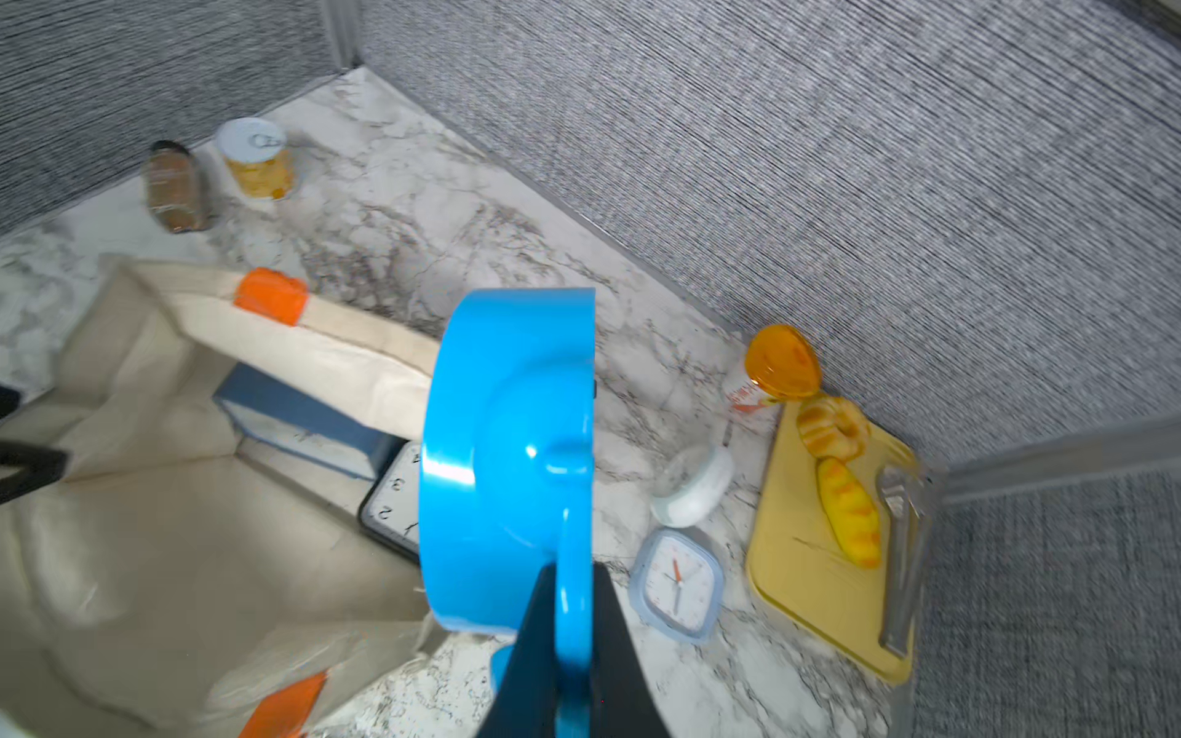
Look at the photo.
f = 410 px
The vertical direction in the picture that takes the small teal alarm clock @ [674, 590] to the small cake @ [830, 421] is up.
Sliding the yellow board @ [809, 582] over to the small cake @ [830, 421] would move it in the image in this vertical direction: up.
